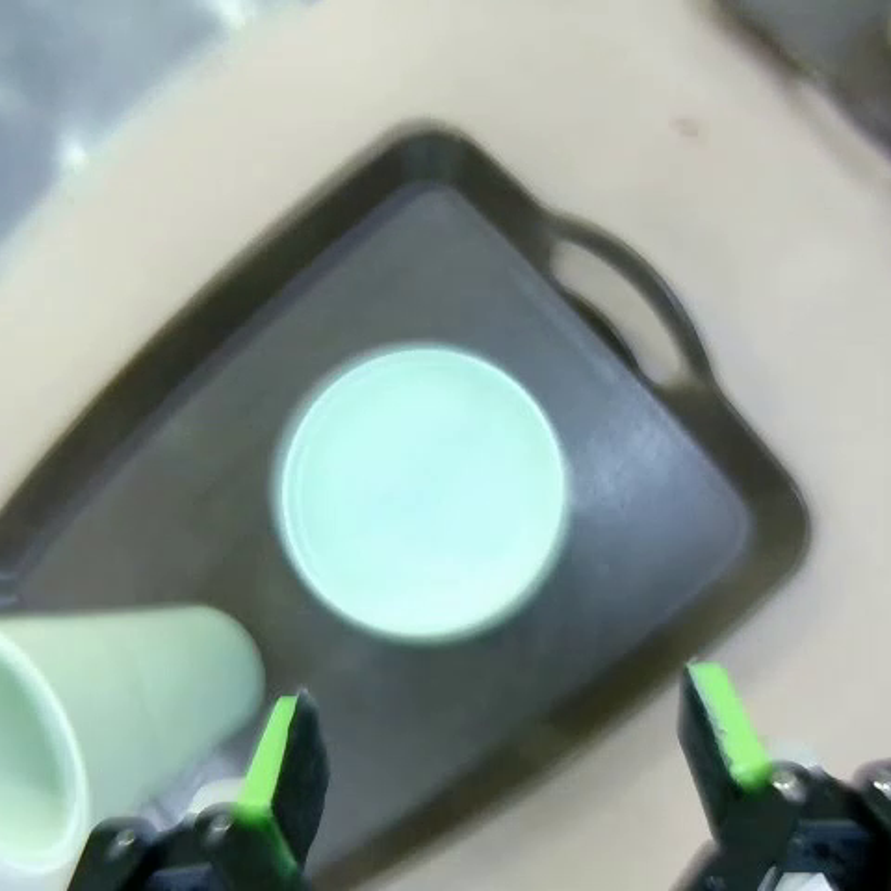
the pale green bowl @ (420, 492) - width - 11.4 cm
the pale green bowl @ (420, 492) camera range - 27.6 cm
